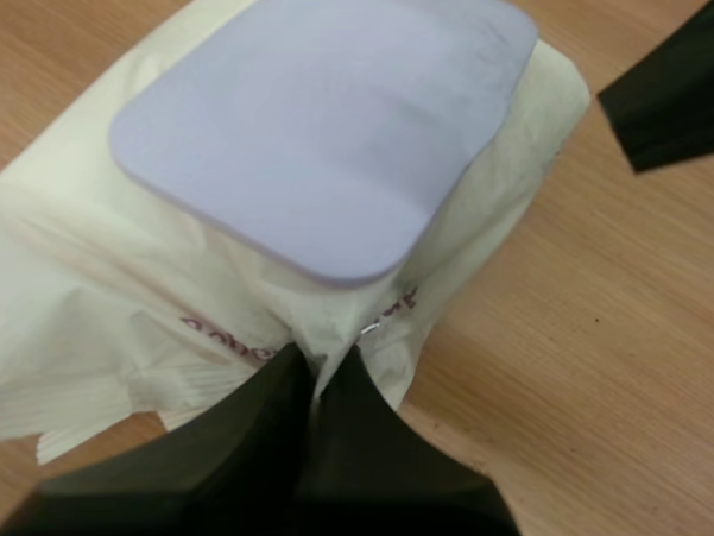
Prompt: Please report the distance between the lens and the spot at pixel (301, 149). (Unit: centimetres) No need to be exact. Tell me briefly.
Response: The z-distance from the camera to the spot at pixel (301, 149) is 10 cm.

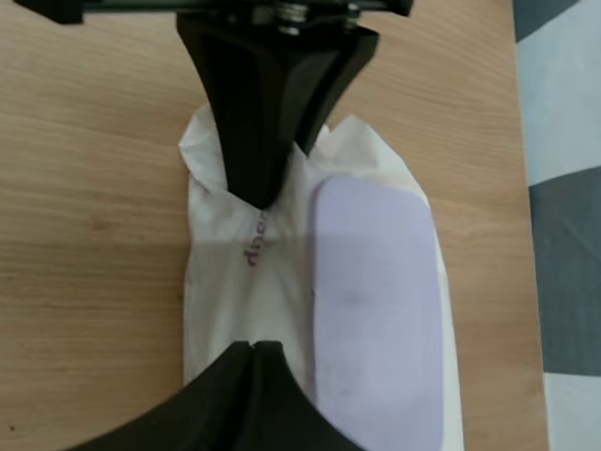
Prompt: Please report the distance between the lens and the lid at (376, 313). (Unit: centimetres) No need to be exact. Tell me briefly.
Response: The z-distance from the camera to the lid at (376, 313) is 16 cm.

